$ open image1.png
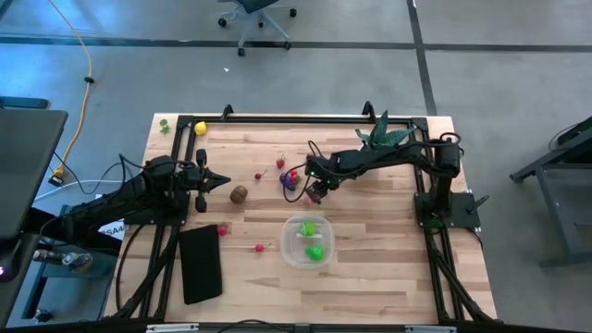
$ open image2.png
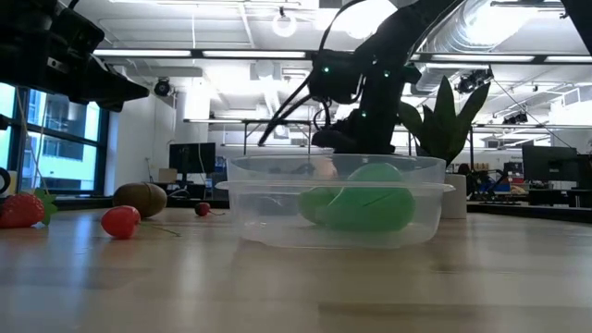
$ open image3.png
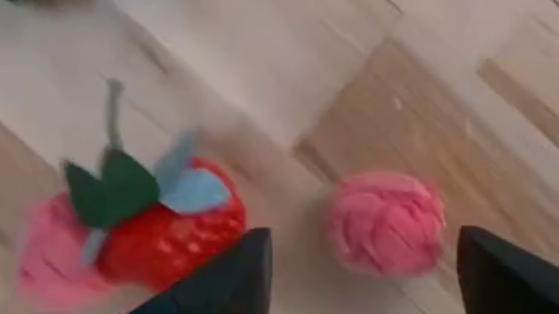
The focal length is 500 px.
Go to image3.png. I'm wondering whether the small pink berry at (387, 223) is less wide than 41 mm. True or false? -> True
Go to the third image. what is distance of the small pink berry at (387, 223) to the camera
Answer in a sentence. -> The range from the camera to the small pink berry at (387, 223) is 108 mm.
